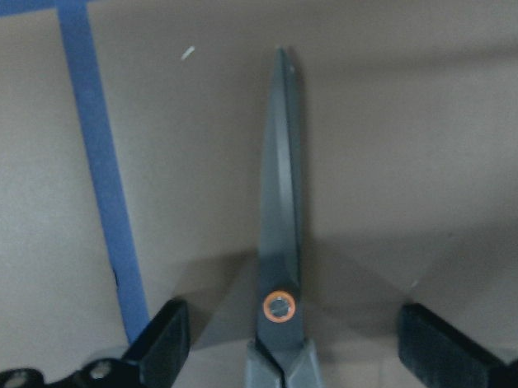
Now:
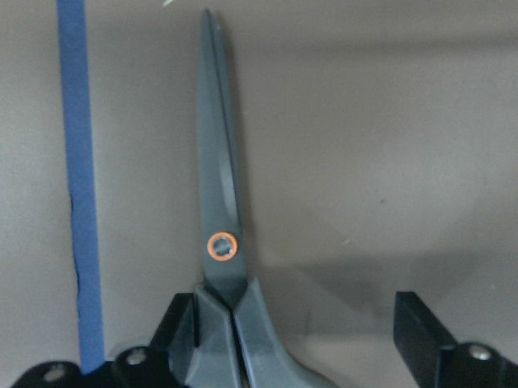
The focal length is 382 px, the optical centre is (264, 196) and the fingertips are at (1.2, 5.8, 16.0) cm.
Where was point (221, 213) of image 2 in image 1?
[280, 270]
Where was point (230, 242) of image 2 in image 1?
[288, 303]
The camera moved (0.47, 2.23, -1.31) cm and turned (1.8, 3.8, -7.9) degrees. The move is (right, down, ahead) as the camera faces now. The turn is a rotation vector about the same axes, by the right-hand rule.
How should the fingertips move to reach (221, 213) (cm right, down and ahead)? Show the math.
Match in image 1: (280, 270)
Lens distortion: small
Without the rotation = (280, 270) rotated by (-1.8, -3.8, 7.9) degrees = (244, 282)
Parallax in y = 282 − 213 = 69 px
Pixels from centre = 282 − 196 = 86 px
Depth = (focal length × move down − pixels from centre × move ahead) ÷ parallax = (382 × 2.23 − 86 × (-1.31)) ÷ 69 = (851.86 − (-112.66)) ÷ 69 = 964.52 ÷ 69 = 14.0 cm
Right of the camera = (x − centre x) × depth ÷ focal length = (221 − 264) × 14.0 ÷ 382 = -1.6 cm
Down from the camera = (y − centre y) × depth ÷ focal length = (213 − 196) × 14.0 ÷ 382 = 0.6 cm
From the fingertips = (right, down, depth) − fingertips = (-1.6, 0.6, 14.0) − (1.2, 5.8, 16.0) = (-2.8, -5.2, -2.0) cm
If I closed now, would that point be between the fingertips? no
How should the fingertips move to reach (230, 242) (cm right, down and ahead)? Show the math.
Match in image 1: (288, 303)
Lens distortion: small
Without the rotation = (288, 303) rotated by (-1.8, -3.8, 7.9) degrees = (247, 317)
Parallax in y = 317 − 242 = 75 px
Pixels from centre = 317 − 196 = 121 px
Depth = (focal length × move down − pixels from centre × move ahead) ÷ parallax = (382 × 2.23 − 121 × (-1.31)) ÷ 75 = (851.86 − (-158.51)) ÷ 75 = 1010.37 ÷ 75 = 13.5 cm
Right of the camera = (x − centre x) × depth ÷ focal length = (230 − 264) × 13.5 ÷ 382 = -1.2 cm
Down from the camera = (y − centre y) × depth ÷ focal length = (242 − 196) × 13.5 ÷ 382 = 1.6 cm
From the fingertips = (right, down, depth) − fingertips = (-1.2, 1.6, 13.5) − (1.2, 5.8, 16.0) = (-2.4, -4.2, -2.5) cm
If I closed now, would that point be between the fingertips? no
